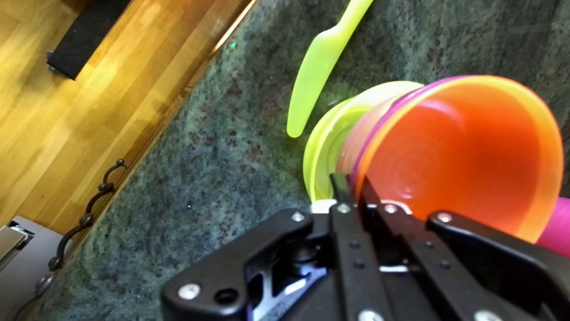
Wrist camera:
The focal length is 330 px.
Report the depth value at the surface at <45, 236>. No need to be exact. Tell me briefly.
About 1008 mm.
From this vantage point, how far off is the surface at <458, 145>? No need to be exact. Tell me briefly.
It's 197 mm away.
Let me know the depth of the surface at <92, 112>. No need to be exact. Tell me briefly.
That's 1004 mm.
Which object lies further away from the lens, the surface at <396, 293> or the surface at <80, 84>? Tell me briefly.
I think the surface at <80, 84>.
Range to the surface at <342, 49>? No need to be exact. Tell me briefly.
I'd estimate 232 mm.
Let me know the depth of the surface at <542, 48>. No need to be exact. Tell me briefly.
Roughly 298 mm.
